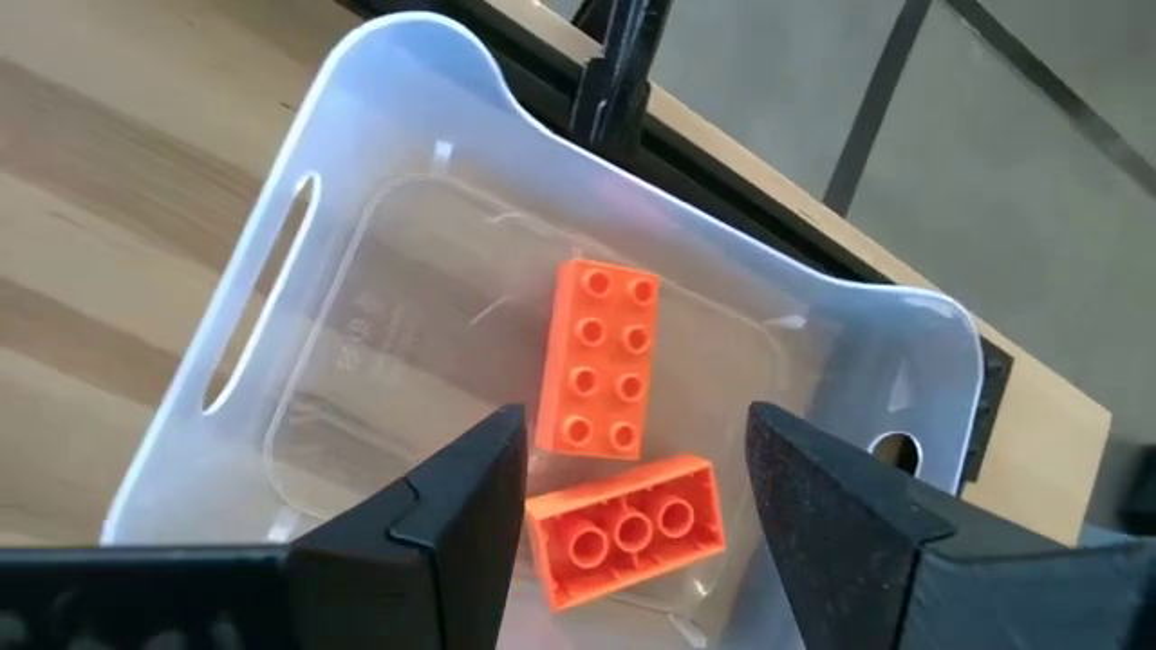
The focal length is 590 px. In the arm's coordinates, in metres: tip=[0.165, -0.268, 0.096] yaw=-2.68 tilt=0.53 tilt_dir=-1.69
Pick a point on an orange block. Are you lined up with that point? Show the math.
Orange block: at (624, 526)
Where the gripper would land: (540, 403)
Error right in the image: about 0.031 m
Error up in the image: about -0.042 m
Image right, in the arm's axes = (cos(yaw), sin(yaw)) = (cos(-2.68), sin(-2.68)) = (-0.895, -0.445)
Image up, in the arm's axes = (-sin(yaw), cos(yaw)) = (0.445, -0.895)
Move = error right * image right + error up * image up = 0.031 * (-0.895, -0.445) + (-0.042) * (0.445, -0.895) = (-0.046, 0.024) m
New position = tip + move = (0.165, -0.268) + (-0.046, 0.024) = (0.119, -0.244) m
Distance to move = sqrt((-0.046)^2 + 0.024^2) = 0.052 m
Lined up (within 0.02 m)? 0.052 >= 0.02, so no
